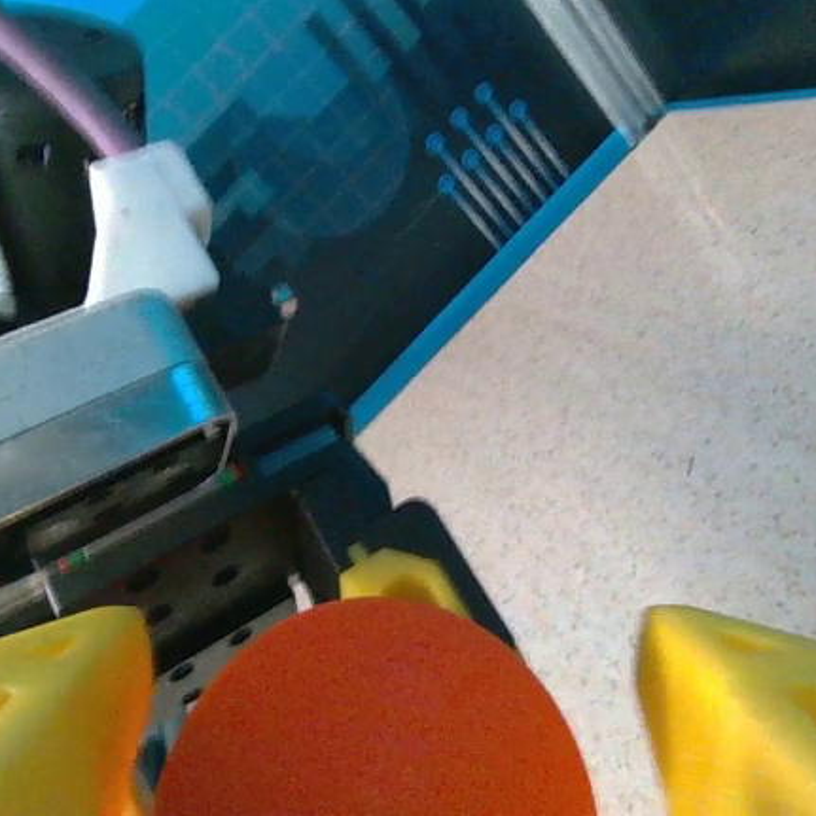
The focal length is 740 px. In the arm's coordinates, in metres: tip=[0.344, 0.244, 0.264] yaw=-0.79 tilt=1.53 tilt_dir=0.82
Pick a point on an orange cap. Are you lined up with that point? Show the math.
Orange cap: pixel (372, 707)
Where the gripper would land if lowered straight down: (392, 644)
Error right in the image ≈ -0.002 m
Error up in the image ≈ -0.009 m
Image right, in the arm's axes = (cos(yaw), sin(yaw)) = (cos(-0.79), sin(-0.79)) = (0.704, -0.710)
Image up, in the arm's axes = (-sin(yaw), cos(yaw)) = (0.710, 0.704)
Move = error right × image right + error up × image up = -0.002 × (0.704, -0.710) + (-0.009) × (0.710, 0.704) = (-0.008, -0.005) m
Target = tip + move = (0.344, 0.244) + (-0.008, -0.005) = (0.336, 0.239) m
Distance to move = √((-0.008)² + (-0.005)²) = 0.009 m
Lined up (within 0.02 m)? 0.009 < 0.02, so yes
